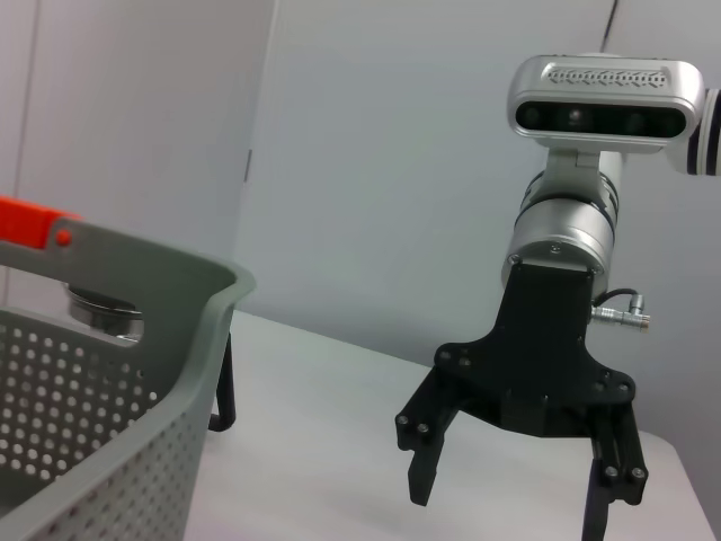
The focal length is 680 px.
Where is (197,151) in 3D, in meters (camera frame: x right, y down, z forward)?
(-0.172, -0.137, 0.762)

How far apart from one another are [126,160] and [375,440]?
0.34 metres

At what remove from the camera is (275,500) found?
19.35 inches

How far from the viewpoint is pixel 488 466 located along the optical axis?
0.62 m

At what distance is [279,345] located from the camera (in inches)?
31.23

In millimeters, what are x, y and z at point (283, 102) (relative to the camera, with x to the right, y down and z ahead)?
(-88, -218, 867)

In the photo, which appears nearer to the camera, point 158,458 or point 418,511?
point 158,458

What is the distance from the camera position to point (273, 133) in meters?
0.88

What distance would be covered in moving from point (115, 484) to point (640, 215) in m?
0.73

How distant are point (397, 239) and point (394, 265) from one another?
3.3cm

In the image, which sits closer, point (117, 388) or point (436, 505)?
point (117, 388)

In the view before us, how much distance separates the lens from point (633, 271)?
0.83 metres

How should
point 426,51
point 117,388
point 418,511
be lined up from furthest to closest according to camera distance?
1. point 426,51
2. point 418,511
3. point 117,388

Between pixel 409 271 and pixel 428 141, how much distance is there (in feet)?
0.54

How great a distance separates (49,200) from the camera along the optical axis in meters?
0.56

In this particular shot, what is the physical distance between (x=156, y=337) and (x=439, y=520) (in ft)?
0.88

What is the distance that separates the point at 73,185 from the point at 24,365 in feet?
0.75

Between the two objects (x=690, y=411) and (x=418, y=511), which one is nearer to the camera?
(x=418, y=511)

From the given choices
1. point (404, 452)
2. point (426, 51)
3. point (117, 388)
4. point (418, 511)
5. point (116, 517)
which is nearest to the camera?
point (116, 517)

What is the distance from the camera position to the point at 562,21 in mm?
799

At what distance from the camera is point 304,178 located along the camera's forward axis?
87.7 centimetres

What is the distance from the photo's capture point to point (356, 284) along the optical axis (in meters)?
0.89

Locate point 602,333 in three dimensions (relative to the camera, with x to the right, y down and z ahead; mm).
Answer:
(305, 71, 846)
